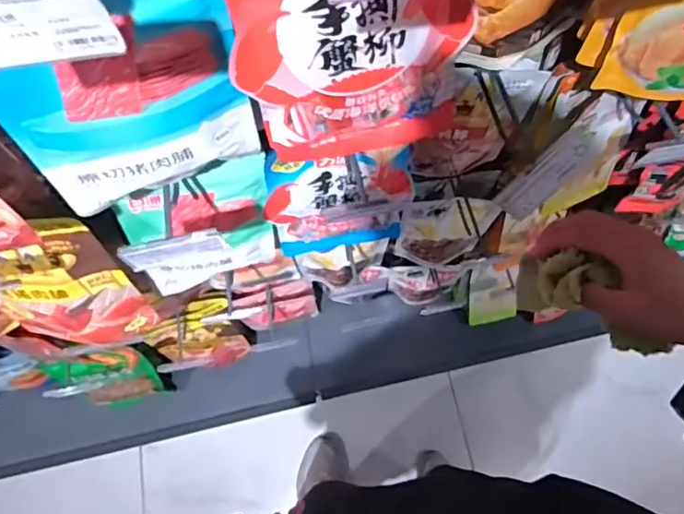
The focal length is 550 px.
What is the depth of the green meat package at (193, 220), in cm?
66.1
